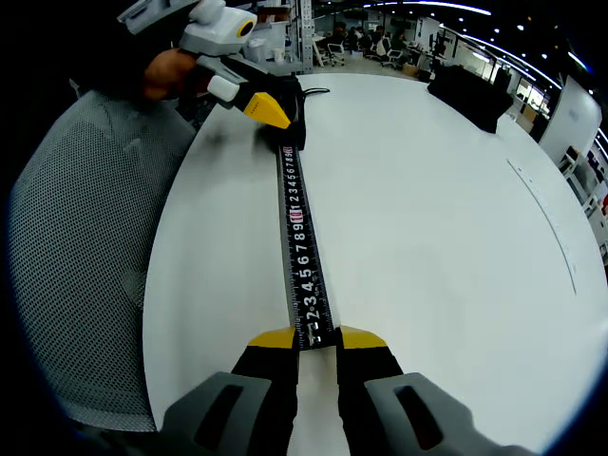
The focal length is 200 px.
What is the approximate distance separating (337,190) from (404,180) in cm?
7.8

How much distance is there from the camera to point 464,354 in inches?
4.05

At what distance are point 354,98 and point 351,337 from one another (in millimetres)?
404

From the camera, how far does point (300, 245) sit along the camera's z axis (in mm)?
147

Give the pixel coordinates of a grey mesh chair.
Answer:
[85, 237]

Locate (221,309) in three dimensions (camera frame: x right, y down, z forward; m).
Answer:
(-0.068, 0.057, 0.134)

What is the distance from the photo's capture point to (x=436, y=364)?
10.4cm

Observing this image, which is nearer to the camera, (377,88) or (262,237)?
(262,237)

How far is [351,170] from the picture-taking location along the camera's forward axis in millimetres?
207

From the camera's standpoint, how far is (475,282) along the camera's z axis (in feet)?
0.44

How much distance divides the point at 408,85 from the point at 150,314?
71.9cm

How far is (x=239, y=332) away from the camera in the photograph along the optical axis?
0.411 ft

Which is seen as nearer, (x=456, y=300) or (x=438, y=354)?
(x=438, y=354)

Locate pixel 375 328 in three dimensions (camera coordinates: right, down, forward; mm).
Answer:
(44, 66, 124)

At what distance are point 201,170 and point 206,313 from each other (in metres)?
0.18

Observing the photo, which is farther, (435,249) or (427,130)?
(427,130)

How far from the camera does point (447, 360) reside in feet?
0.34

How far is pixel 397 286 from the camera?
13.9cm
